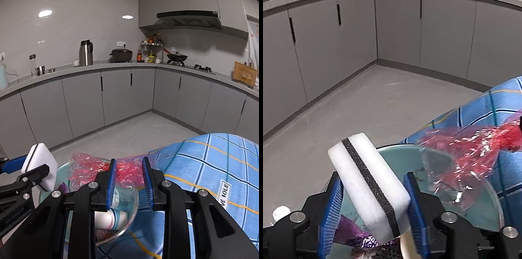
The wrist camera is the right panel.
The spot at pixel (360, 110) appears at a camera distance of 139 centimeters.
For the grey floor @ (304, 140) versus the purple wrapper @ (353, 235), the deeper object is the grey floor.
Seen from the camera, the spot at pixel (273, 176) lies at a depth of 94 centimeters.
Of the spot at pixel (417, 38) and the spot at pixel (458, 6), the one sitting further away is the spot at pixel (417, 38).
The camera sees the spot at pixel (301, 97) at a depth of 124 centimeters.
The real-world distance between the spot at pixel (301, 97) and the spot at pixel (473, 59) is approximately 124 centimeters.
